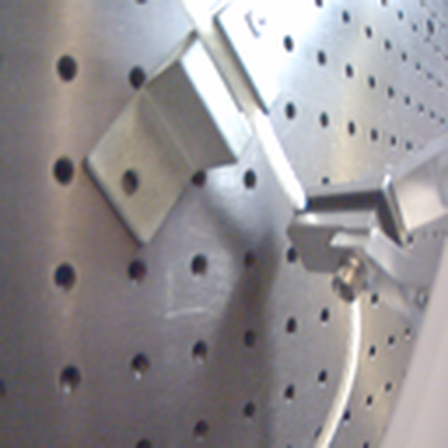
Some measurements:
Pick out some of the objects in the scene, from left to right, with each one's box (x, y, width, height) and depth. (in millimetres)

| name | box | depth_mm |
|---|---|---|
| metal plate | [0, 0, 448, 448] | 142 |
| white cable | [182, 0, 126, 210] | 129 |
| metal plate | [217, 0, 63, 112] | 114 |

